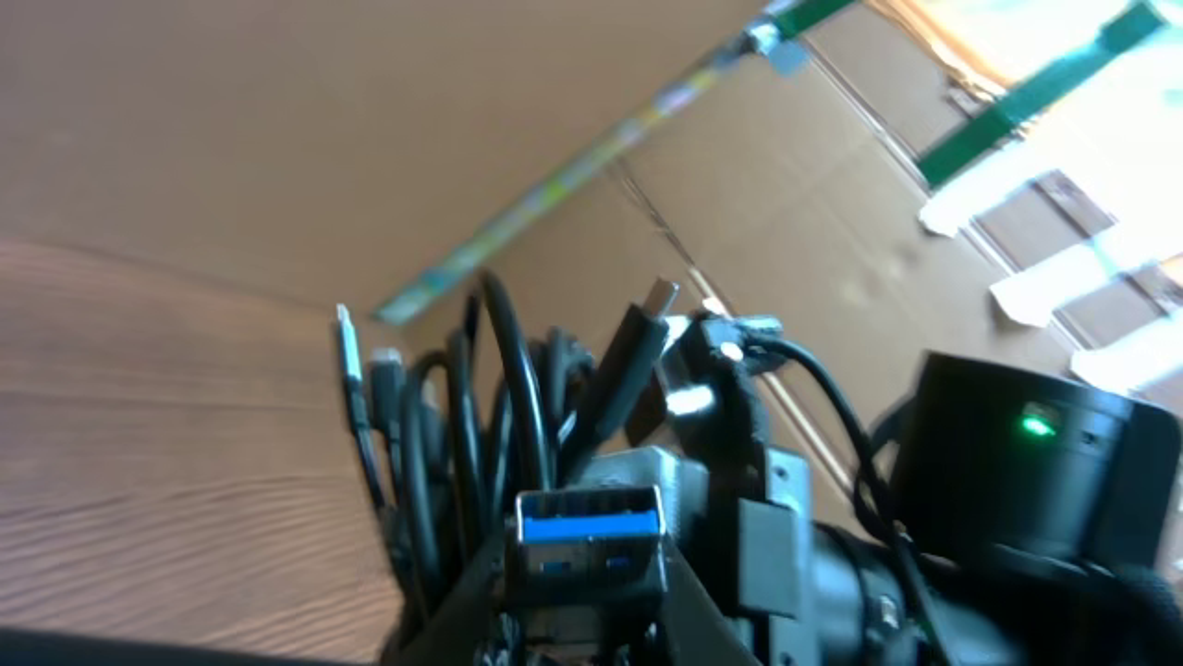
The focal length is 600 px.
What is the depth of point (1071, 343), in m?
0.687
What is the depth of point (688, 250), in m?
0.847
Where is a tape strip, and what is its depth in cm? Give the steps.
Pixel: (1128, 248)
Opposite edges: (1079, 244), (1100, 288)
Span in pixels = sqrt((1100 - 1079)^2 + (288 - 244)^2) = 49 px
True span ≈ 5.5 cm
Distance from the camera = focal length * true span / span in pixels = 600 * 5.5 / 49 = 67.3 cm
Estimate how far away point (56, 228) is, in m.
0.524
